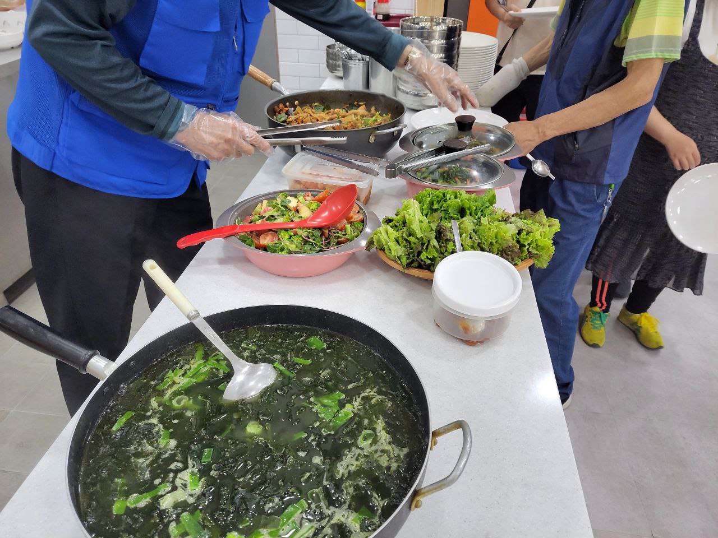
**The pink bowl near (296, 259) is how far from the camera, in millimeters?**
1066 millimeters

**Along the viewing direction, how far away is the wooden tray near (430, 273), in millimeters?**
1067 millimeters

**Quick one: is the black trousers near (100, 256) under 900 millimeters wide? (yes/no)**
Yes

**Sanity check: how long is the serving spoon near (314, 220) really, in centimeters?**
36.3 centimeters

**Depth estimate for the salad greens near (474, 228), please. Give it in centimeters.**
109.8 centimeters

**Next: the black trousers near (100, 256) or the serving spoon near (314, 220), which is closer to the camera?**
The serving spoon

